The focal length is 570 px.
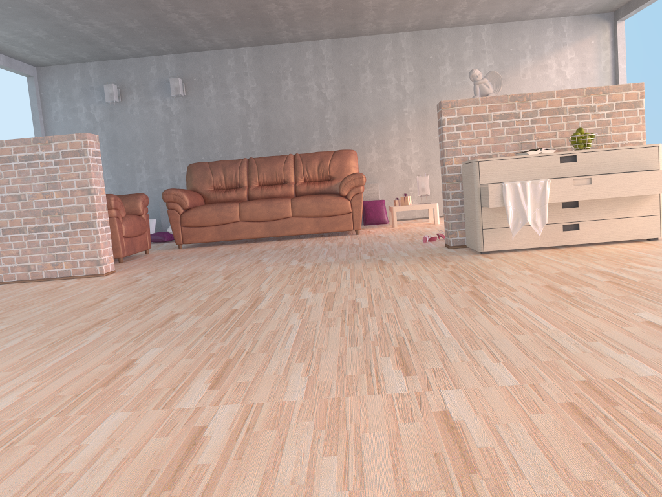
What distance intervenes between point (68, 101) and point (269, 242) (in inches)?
155

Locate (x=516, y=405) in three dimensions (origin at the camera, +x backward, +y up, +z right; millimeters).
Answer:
(-1242, -340, 403)

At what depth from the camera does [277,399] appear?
1.40m

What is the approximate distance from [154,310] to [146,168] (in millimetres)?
5559

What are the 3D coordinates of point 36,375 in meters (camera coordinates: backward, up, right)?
(-1.79, -0.40, -0.92)

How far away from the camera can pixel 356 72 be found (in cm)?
761

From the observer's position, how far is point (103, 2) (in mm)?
5540

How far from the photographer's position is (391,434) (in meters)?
1.15

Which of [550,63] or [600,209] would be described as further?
[550,63]

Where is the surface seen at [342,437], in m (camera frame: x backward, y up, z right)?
(-1.16, -0.38, 0.02)

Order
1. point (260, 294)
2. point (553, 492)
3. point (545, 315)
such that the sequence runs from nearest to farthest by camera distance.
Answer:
point (553, 492), point (545, 315), point (260, 294)

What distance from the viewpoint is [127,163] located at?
7836 millimetres

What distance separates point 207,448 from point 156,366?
2.23 feet

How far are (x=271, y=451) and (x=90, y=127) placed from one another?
767 cm

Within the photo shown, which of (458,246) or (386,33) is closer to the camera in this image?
(458,246)

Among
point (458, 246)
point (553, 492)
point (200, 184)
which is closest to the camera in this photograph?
point (553, 492)

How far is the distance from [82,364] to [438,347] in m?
1.15

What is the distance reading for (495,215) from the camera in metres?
3.67

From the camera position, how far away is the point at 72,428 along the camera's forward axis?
1.32 metres

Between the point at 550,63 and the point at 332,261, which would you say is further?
the point at 550,63

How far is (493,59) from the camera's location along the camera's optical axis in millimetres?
7529

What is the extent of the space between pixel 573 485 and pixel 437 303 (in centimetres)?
144

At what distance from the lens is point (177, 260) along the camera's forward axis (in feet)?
16.4
